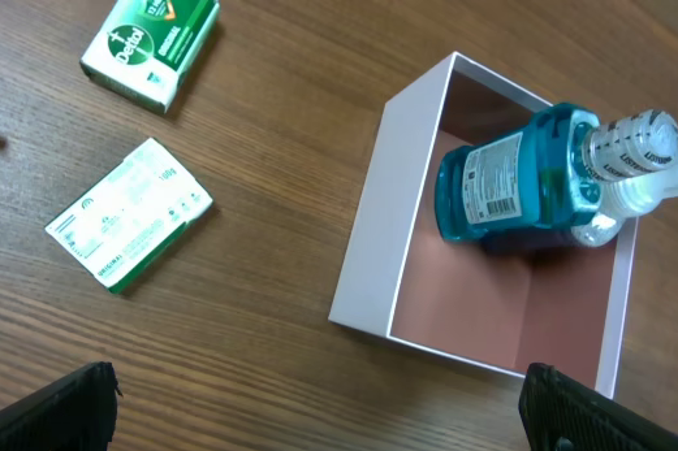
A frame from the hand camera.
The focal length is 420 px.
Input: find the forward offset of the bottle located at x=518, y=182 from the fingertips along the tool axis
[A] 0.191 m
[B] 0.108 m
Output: [A]
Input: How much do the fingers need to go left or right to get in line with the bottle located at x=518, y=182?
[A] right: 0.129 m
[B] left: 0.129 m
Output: [A]
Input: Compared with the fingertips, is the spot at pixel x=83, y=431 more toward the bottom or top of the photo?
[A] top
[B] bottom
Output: [B]
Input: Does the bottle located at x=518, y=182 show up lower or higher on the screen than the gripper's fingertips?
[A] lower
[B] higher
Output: [B]
